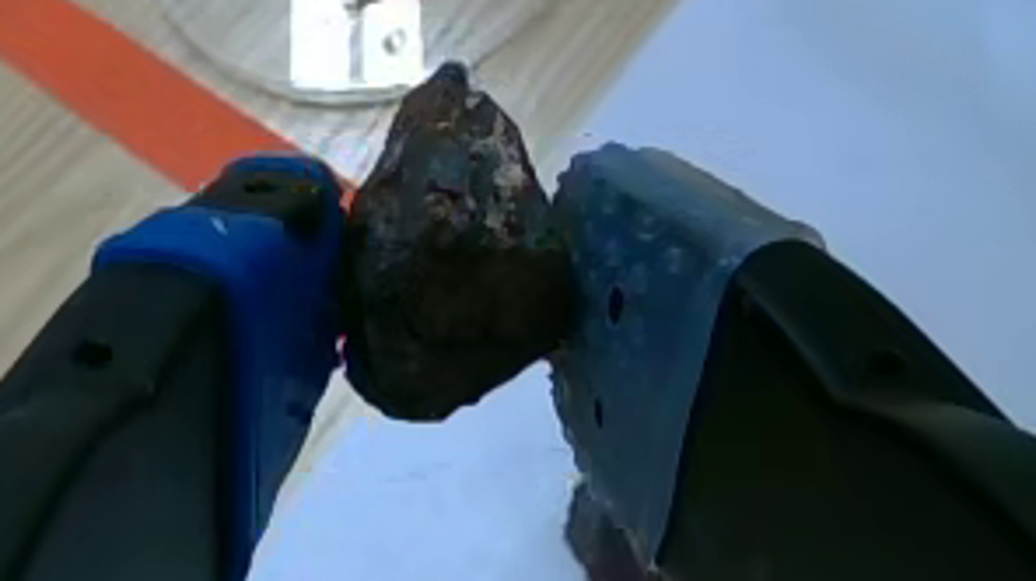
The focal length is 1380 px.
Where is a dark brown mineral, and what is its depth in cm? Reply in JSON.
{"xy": [456, 260], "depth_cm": 11.3}
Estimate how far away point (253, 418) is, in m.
0.110
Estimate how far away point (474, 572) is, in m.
0.226
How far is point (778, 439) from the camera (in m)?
0.096
